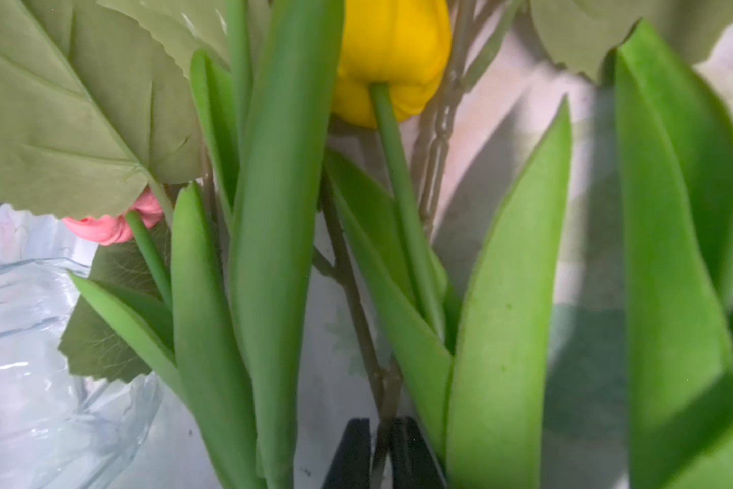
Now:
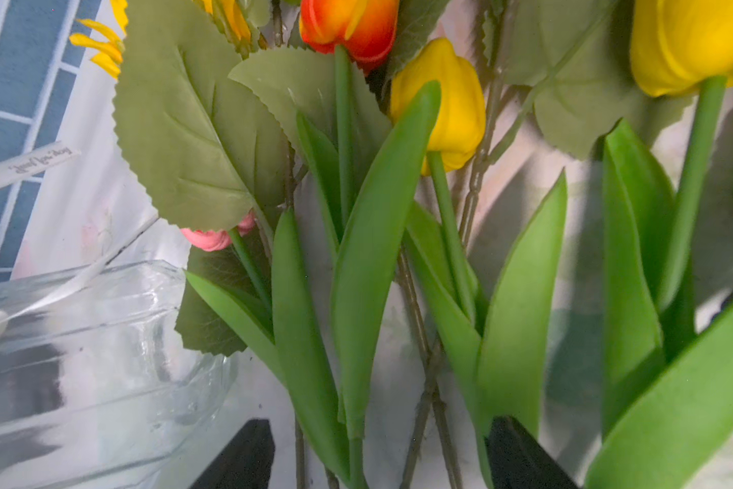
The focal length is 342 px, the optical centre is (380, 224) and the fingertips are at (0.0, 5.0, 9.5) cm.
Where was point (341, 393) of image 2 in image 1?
[259, 438]
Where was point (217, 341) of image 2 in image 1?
[114, 363]
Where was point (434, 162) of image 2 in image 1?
[379, 104]
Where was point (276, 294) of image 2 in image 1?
[177, 298]
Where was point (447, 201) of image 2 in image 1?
[401, 161]
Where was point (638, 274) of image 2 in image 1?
[689, 253]
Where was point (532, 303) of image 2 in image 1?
[524, 300]
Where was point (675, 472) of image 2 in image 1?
out of view
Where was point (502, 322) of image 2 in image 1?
[481, 330]
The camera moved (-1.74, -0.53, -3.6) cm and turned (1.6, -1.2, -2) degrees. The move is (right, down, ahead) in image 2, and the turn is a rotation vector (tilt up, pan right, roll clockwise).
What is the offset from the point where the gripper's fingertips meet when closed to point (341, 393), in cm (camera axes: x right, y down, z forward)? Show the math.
Match in image 1: (259, 438)
Lens distortion: small
Without the rotation = (259, 438) rotated by (-1.6, 1.2, 2) degrees = (257, 446)
Parallax in x = 257 − 341 = -84 px
Pixels from centre = 257 − 380 = -123 px
Depth = (focal length × move right − pixels from centre × move ahead) / parallax = (342 × (-1.74) − (-123) × (-3.6)) / (-84) = (-595.08 − 442.8) / (-84) = -1037.88 / (-84) = 12.4 cm
Right of the camera ≈ -1.4 cm
Down from the camera ≈ 5.7 cm
From the fingertips = (right, down, depth) − fingertips = (-1.4, 5.7, 12.4) − (0.0, 5.0, 9.5) = (-1.4, 0.7, 2.9) cm
Would closing now pinch that exact spot? no
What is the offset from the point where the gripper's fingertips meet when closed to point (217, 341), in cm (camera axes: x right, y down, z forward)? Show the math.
Match in image 1: (114, 363)
Lens distortion: small
Without the rotation = (114, 363) rotated by (-1.6, 1.2, 2) degrees = (118, 363)
Parallax in x = 118 − 217 = -99 px
Pixels from centre = 118 − 380 = -262 px
Depth = (focal length × move right − pixels from centre × move ahead) / parallax = (342 × (-1.74) − (-262) × (-3.6)) / (-99) = (-595.08 − 943.2) / (-99) = -1538.28 / (-99) = 15.5 cm
Right of the camera ≈ -7.4 cm
Down from the camera ≈ 4.9 cm
From the fingertips = (right, down, depth) − fingertips = (-7.4, 4.9, 15.5) − (0.0, 5.0, 9.5) = (-7.4, -0.1, 6.0) cm
Would closing now pinch that exact spot? no
